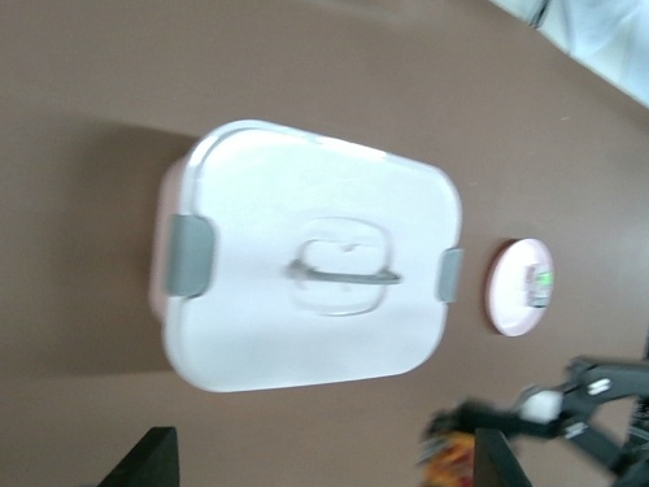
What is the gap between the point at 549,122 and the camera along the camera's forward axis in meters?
0.93

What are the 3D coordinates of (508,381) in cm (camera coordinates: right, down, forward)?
(36.3, 27.2, 95.9)

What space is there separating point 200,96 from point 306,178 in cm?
17.8

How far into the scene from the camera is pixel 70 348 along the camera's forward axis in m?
0.51

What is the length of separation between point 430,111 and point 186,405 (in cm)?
52.7

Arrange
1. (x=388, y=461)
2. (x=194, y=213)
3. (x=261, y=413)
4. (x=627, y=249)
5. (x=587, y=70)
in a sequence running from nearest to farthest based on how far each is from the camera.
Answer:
(x=194, y=213) < (x=261, y=413) < (x=388, y=461) < (x=587, y=70) < (x=627, y=249)

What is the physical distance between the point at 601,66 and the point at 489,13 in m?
0.37

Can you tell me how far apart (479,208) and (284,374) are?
50.7 cm

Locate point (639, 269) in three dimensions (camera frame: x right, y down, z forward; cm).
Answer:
(81.0, 6.6, 123.6)

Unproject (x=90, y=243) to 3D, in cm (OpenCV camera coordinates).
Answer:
(-23.1, 0.1, 51.3)

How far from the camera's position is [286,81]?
61.1 centimetres

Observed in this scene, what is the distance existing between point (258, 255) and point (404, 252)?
0.581 ft

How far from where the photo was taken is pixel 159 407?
571 millimetres

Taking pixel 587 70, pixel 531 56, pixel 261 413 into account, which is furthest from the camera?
pixel 587 70

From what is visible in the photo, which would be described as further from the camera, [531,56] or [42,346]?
[531,56]

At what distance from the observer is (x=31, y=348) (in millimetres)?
494

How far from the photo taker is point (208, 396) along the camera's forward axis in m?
0.60

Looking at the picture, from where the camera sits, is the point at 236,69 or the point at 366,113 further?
the point at 366,113

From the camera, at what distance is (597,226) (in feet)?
3.56

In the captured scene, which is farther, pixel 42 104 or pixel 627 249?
pixel 627 249

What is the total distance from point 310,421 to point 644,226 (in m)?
1.02

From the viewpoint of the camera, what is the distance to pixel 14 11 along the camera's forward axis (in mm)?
459

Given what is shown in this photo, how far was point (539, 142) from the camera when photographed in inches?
36.13
